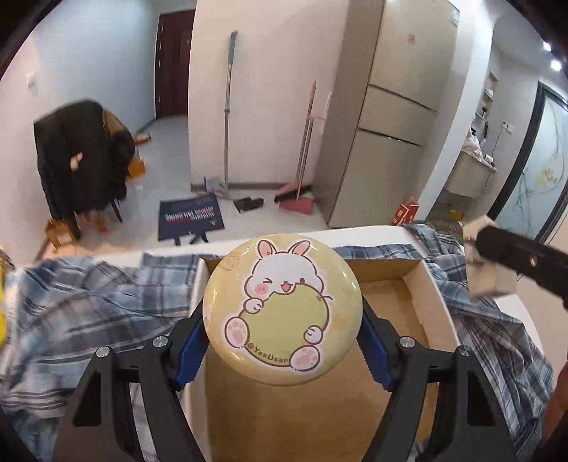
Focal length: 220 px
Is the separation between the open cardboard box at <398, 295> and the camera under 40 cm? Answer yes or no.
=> Yes.
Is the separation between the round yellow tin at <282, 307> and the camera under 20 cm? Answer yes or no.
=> Yes.
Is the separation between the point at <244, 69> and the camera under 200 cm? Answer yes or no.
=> Yes.
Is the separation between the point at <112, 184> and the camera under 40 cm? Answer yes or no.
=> No.
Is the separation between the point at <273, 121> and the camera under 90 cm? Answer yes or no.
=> No.
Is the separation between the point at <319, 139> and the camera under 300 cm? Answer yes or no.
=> Yes.
